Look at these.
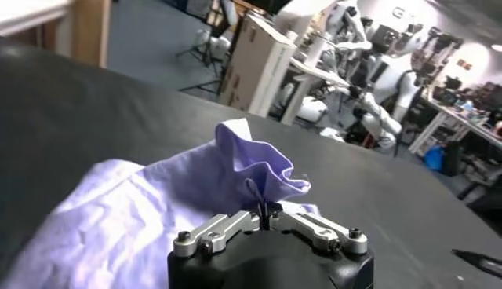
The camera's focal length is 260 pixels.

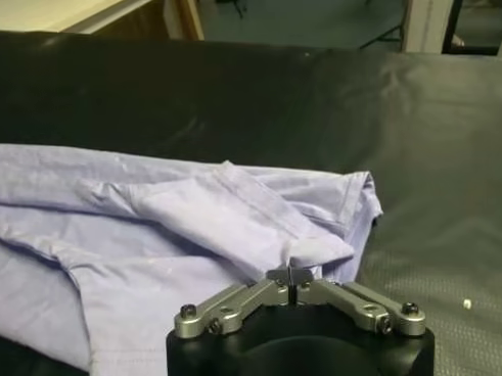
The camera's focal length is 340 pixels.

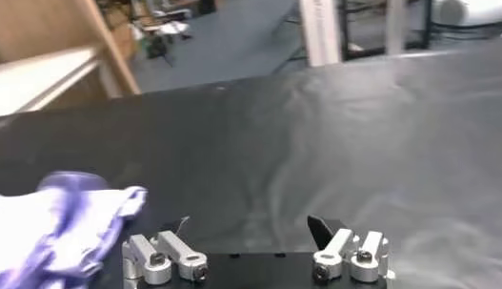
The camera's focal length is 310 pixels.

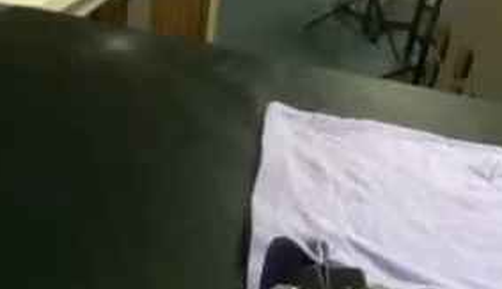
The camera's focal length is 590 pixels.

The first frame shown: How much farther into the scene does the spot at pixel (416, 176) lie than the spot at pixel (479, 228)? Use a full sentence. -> The difference in camera distance, the spot at pixel (416, 176) minus the spot at pixel (479, 228), is 111 mm.
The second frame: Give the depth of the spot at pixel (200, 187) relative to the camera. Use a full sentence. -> The camera sees the spot at pixel (200, 187) at a depth of 289 mm.
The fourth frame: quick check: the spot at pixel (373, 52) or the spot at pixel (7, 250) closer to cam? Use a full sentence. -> Between the spot at pixel (7, 250) and the spot at pixel (373, 52), the nearer to the camera turns out to be the spot at pixel (7, 250).
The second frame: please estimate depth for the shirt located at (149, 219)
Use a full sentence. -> The shirt located at (149, 219) sits 298 mm from the camera.
